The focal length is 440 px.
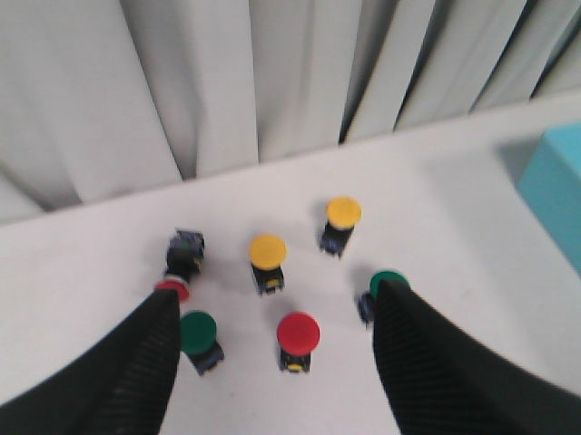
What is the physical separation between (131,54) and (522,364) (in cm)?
48.8

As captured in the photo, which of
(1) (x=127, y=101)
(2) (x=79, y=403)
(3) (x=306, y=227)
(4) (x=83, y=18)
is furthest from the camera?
(3) (x=306, y=227)

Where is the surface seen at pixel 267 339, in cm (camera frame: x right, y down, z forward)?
(-2.5, 15.0, 47.1)

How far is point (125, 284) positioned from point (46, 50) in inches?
10.10

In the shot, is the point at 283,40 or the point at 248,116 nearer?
the point at 283,40

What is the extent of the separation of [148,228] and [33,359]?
0.585 ft

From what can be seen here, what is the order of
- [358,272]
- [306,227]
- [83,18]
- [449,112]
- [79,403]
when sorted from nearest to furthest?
[79,403]
[83,18]
[358,272]
[306,227]
[449,112]

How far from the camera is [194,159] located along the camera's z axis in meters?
0.576

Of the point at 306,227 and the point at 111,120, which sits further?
the point at 306,227

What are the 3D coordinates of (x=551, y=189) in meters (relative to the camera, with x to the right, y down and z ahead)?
(0.303, -0.009, 0.522)

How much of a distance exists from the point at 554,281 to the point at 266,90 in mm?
398

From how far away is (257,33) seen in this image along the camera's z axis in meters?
0.457

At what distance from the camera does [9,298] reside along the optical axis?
19.39 inches

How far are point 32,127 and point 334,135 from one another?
0.360 metres

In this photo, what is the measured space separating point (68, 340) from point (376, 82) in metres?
0.444

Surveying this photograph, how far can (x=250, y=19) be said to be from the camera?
0.415 m

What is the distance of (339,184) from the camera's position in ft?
1.946

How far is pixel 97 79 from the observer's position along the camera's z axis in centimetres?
40.7

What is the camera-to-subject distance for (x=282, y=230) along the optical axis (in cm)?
54.9

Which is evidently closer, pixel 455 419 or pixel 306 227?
pixel 455 419

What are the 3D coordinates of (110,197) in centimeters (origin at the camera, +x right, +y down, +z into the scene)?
(-23.1, -0.1, 57.2)

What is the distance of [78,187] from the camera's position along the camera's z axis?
1.762ft

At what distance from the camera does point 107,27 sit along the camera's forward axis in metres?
0.371
